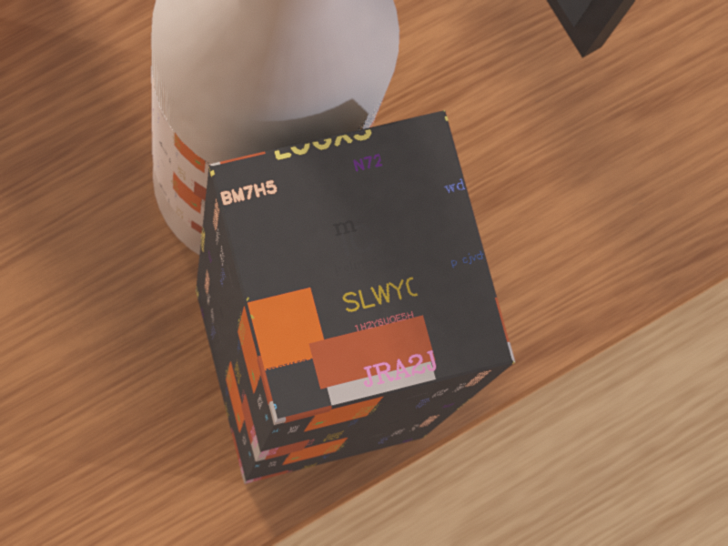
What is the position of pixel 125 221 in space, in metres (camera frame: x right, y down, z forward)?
(-0.094, -0.020, 0.786)

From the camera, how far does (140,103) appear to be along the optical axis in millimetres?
796

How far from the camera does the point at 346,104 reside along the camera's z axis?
23.57 inches

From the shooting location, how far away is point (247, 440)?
700mm

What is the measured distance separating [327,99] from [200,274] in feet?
0.515

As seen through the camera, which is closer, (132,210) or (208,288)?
(208,288)

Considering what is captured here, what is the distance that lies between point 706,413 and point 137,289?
97.5cm

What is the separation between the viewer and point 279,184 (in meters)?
0.582

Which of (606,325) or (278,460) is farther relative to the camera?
(606,325)

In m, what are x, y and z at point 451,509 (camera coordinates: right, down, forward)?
(0.072, 0.193, 1.638)

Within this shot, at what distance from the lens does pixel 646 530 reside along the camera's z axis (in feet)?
5.418

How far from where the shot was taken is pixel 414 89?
0.808m

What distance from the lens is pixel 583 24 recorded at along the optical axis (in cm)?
67.3

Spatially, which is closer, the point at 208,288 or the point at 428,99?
the point at 208,288

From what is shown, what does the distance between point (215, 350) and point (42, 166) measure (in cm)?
10.6

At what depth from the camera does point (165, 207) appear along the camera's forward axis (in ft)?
2.513

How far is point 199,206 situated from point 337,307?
142 mm
